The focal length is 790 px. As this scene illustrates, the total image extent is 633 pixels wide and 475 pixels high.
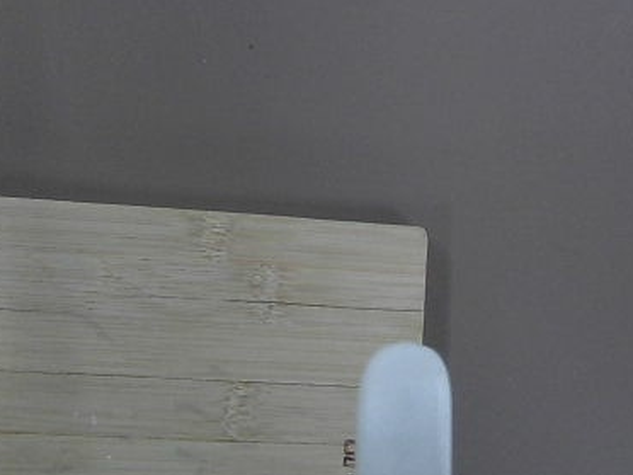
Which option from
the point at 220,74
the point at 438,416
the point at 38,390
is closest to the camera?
the point at 438,416

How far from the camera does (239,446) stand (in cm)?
30.0

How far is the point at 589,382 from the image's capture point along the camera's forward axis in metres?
0.33

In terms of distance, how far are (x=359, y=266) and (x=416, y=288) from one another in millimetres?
24

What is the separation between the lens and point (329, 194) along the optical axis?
32.4cm

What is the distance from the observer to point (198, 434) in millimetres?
299

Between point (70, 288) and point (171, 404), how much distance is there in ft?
0.19

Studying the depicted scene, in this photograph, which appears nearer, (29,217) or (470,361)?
(29,217)

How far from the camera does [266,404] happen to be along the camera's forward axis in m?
0.30

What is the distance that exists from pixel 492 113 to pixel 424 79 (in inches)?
1.28

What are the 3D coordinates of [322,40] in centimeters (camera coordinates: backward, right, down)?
(-32.7, 0.2, -8.2)

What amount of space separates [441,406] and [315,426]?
0.17 metres

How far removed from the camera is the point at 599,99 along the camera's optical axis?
33.8 cm

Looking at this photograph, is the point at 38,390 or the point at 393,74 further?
the point at 393,74

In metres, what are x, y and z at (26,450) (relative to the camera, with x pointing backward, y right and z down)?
(-0.293, -0.105, 0.077)

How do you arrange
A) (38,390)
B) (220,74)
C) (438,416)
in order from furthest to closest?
(220,74)
(38,390)
(438,416)

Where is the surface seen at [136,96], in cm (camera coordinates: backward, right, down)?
(-31.8, -7.2, -5.7)

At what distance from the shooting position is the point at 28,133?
31.3cm

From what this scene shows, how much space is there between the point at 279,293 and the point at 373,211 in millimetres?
54

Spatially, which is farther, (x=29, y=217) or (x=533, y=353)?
(x=533, y=353)

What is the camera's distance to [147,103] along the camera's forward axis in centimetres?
31.8

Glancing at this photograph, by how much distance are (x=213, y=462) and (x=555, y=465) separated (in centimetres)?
14.2

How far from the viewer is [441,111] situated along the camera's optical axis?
1.084 feet
